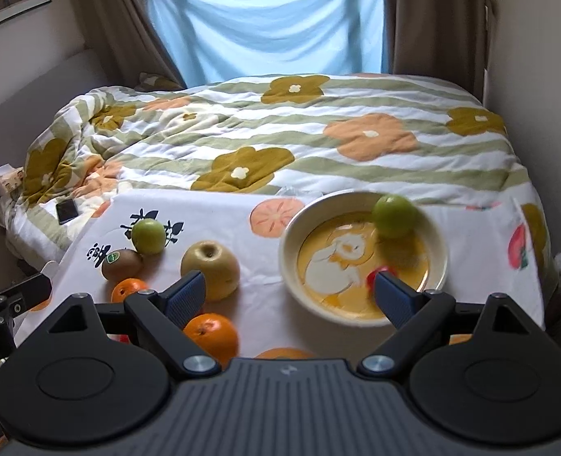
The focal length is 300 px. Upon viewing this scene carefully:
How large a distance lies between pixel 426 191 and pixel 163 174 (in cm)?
76.2

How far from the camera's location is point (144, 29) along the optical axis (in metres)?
1.306

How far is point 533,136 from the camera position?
75.7 centimetres

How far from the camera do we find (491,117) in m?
0.814

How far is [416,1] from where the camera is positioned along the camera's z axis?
945 millimetres

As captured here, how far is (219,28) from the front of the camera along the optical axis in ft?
4.475

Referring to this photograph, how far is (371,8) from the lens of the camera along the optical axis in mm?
1167

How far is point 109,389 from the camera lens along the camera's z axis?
46 millimetres

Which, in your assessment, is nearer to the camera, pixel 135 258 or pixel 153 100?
pixel 135 258

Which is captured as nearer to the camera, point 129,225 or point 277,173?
point 129,225

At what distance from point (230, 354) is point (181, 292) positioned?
0.195 m

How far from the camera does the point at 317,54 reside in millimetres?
1397

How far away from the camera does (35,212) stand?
829 mm

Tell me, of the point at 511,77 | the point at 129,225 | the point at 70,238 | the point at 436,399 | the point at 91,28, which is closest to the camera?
the point at 436,399

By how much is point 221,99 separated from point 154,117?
0.982 feet

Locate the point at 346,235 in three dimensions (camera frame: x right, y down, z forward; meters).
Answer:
(0.084, 0.010, 0.384)

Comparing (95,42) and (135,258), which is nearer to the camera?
(135,258)

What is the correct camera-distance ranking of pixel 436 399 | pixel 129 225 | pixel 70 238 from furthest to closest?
1. pixel 70 238
2. pixel 129 225
3. pixel 436 399

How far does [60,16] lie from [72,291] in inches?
66.57

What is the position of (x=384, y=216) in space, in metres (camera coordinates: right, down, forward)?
(0.124, -0.013, 0.349)

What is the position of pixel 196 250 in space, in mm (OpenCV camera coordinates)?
(-94, 26, 334)

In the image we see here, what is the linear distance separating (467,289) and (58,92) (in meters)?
1.734

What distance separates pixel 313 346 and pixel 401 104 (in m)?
0.947
